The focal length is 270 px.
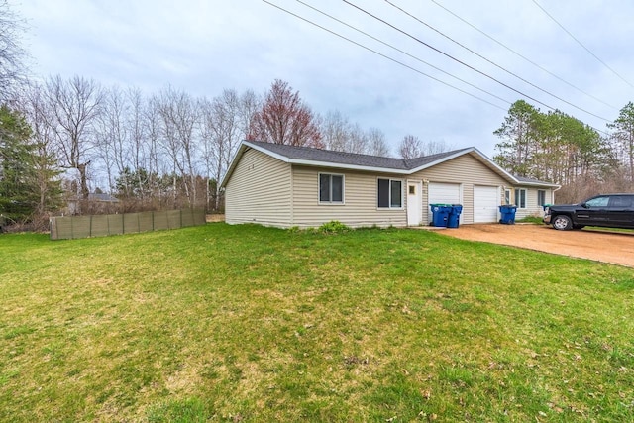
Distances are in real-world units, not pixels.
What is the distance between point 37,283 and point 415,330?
22.6 ft

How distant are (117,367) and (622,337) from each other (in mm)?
5264

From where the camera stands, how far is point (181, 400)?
2135mm

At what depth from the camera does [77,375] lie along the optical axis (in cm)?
247

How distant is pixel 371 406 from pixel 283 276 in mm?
3133

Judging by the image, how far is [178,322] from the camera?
3436 mm

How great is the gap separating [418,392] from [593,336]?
7.88 ft

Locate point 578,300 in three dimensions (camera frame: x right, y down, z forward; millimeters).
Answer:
(3749, 1281, 3898)

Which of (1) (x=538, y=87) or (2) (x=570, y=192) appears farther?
(2) (x=570, y=192)

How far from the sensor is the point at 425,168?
11977 millimetres

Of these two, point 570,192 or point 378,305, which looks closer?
point 378,305

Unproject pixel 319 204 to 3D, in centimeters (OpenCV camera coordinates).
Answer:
(9, -25, 975)

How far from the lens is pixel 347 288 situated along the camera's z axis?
436cm

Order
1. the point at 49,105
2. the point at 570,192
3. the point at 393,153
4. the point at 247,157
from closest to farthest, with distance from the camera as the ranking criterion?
the point at 247,157 < the point at 49,105 < the point at 570,192 < the point at 393,153

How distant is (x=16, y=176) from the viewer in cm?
1603

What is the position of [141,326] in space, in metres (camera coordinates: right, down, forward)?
(-2.19, 1.43, 3.38)

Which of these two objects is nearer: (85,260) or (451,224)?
(85,260)

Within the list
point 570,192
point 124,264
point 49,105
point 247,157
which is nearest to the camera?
point 124,264

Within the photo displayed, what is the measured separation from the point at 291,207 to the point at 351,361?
22.9 ft

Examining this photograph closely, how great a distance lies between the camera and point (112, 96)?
24047 mm

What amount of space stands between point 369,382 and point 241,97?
3026 centimetres

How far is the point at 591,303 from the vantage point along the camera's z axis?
380cm

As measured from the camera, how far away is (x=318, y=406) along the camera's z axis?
2070 mm
